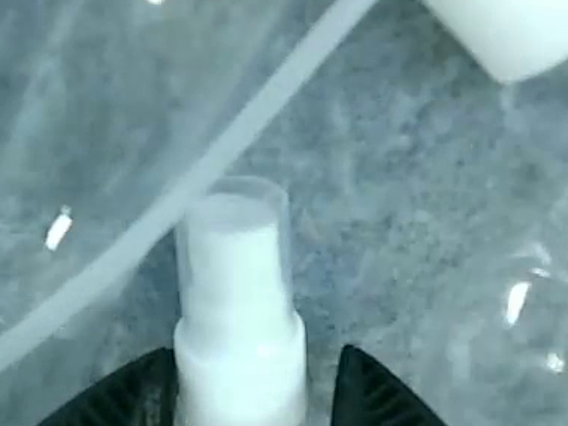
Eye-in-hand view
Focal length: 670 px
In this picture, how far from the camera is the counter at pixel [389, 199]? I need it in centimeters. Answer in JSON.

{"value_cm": 11.5}

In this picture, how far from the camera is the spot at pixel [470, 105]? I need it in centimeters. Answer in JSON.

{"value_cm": 10.7}

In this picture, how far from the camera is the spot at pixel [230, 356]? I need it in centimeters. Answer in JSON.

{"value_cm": 10.6}

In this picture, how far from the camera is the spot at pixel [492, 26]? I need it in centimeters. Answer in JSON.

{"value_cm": 8.9}

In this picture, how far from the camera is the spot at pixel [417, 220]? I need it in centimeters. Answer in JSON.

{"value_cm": 11.7}

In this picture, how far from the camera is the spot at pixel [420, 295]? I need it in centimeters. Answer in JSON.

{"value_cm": 12.4}

